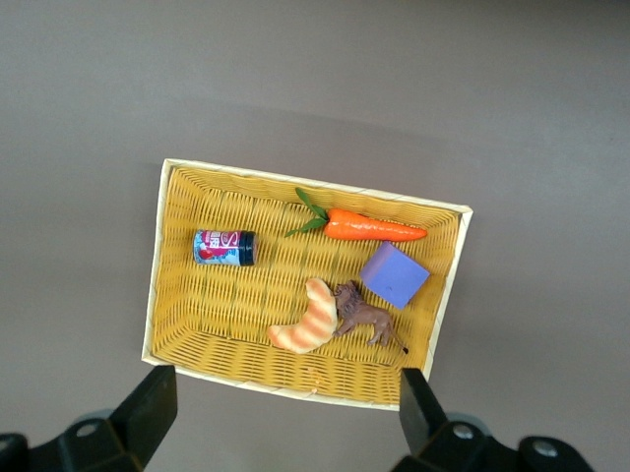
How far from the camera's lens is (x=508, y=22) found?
49.6cm

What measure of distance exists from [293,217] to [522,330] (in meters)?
0.376

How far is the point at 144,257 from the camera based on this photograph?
552 mm

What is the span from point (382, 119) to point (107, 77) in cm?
37.8

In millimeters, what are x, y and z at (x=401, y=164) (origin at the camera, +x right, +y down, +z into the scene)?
(116, -101, 526)

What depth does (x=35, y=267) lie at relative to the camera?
1.823 feet

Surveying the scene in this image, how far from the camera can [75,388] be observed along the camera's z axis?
58.5cm

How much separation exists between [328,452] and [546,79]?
63.1cm

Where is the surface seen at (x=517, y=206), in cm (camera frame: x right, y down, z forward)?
(28.1, -4.4, 53.3)

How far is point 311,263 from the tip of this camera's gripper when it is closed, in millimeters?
385

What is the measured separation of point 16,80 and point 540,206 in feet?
2.444

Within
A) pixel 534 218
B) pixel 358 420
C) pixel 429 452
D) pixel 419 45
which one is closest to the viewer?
pixel 429 452

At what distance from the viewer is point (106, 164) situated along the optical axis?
531 millimetres

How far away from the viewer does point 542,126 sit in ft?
1.692

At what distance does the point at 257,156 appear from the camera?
0.527 meters

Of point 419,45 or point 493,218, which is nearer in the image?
point 419,45

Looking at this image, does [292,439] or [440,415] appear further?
[292,439]

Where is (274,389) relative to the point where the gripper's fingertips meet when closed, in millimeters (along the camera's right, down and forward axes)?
(-47, 145, 346)

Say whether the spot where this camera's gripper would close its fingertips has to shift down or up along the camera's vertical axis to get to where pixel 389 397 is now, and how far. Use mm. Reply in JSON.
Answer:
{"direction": "down", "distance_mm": 159}

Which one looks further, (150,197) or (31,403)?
(31,403)

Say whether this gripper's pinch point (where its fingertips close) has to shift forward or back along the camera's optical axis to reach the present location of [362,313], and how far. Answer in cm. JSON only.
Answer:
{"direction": "forward", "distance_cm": 36.7}

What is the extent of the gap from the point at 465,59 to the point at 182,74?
14.93 inches

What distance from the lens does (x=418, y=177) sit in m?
0.529

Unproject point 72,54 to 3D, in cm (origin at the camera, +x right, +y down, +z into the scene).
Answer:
(-33.0, -24.7, 50.8)

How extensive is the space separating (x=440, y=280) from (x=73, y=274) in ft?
1.721

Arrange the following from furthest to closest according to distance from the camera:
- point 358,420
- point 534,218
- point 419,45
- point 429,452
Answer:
point 358,420
point 534,218
point 419,45
point 429,452

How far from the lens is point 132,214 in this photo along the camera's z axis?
21.36 inches
